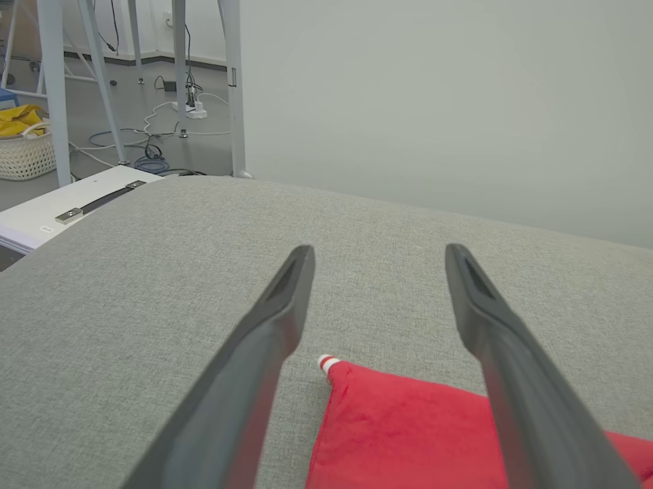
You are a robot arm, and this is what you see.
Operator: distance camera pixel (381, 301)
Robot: approximately 28.8 centimeters
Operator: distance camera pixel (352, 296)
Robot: approximately 29.2 centimeters
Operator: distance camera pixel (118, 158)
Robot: approximately 133.8 centimeters
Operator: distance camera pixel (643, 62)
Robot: approximately 45.4 centimeters
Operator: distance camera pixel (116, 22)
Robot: approximately 230.9 centimeters
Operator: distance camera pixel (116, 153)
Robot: approximately 136.9 centimeters
